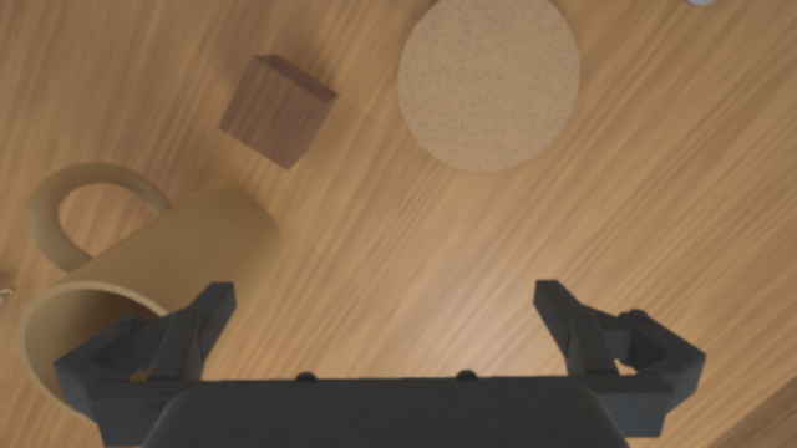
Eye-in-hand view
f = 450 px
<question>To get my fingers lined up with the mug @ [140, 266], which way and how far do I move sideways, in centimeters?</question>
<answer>Something like 9.0 cm left.</answer>
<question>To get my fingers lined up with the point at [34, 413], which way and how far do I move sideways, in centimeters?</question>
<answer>Something like 25.1 cm left.</answer>
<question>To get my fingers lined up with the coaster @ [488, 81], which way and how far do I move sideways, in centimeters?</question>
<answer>Something like 5.1 cm right.</answer>
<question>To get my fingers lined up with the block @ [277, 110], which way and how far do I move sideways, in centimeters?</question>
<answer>Something like 4.7 cm left.</answer>
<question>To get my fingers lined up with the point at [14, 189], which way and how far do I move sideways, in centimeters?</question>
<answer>Something like 21.1 cm left.</answer>
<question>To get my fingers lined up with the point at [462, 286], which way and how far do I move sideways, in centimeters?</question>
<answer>Something like 4.5 cm right.</answer>
